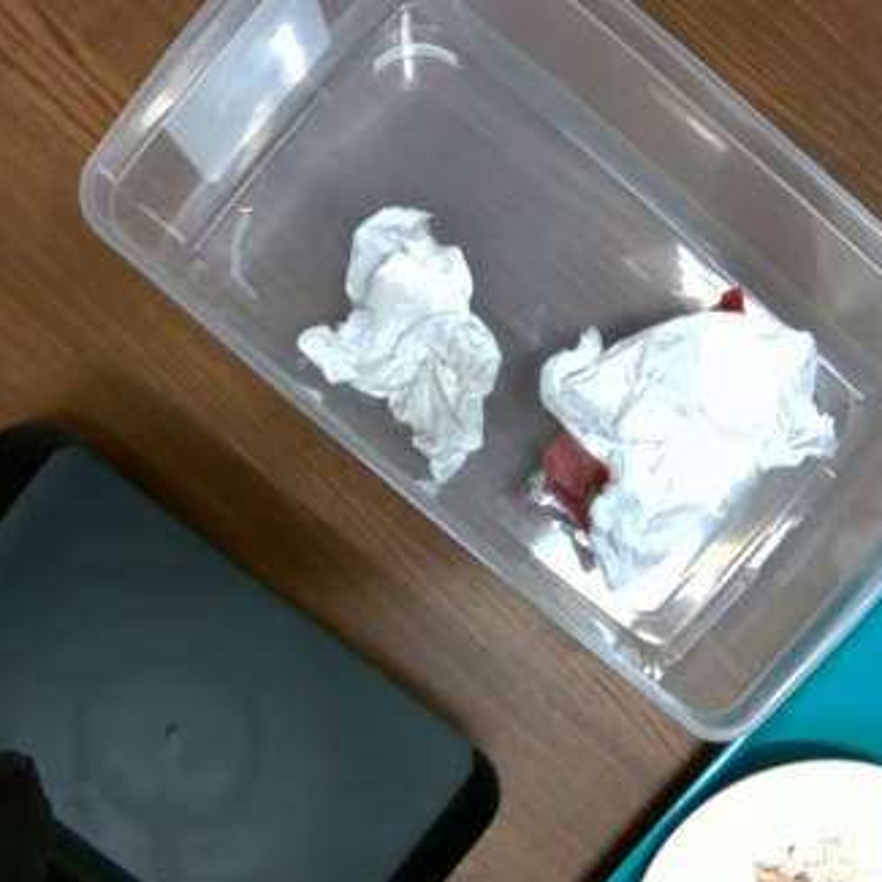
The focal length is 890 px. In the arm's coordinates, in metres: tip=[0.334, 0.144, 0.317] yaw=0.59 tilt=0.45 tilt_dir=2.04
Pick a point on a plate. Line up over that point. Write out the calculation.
Plate: pixel (823, 799)
Going straight down, the gripper lands at: (431, 554)
Gap right in the image ≈ 0.186 m
Gap up in the image ≈ -0.115 m
Image right, in the arm's axes = (cos(yaw), sin(yaw)) = (cos(0.59), sin(0.59)) = (0.831, 0.556)
Image up, in the arm's axes = (-sin(yaw), cos(yaw)) = (-0.556, 0.831)
Move = gap right × image right + gap up × image up = 0.186 × (0.831, 0.556) + (-0.115) × (-0.556, 0.831) = (0.219, 0.008) m
New position = tip + move = (0.334, 0.144) + (0.219, 0.008) = (0.553, 0.152) m
Distance to move = √(0.219² + 0.008²) = 0.219 m
Lined up before moving (within 0.02 m)? 0.219 ≥ 0.02, so no
